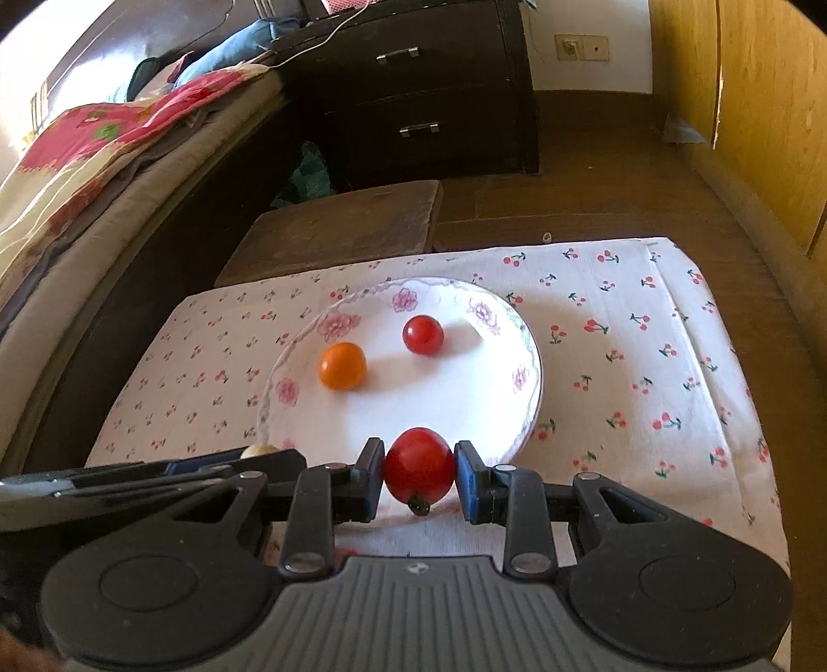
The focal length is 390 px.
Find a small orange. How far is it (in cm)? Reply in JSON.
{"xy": [342, 365], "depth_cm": 26.1}
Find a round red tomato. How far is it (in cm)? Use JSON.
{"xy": [420, 465], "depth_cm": 12.8}
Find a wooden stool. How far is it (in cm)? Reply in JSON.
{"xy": [392, 220], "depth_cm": 41.3}
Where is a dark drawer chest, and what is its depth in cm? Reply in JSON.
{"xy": [417, 89], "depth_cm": 72.1}
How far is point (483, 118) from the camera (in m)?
0.763
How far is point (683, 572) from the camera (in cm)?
4.6
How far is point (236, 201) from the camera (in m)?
0.615
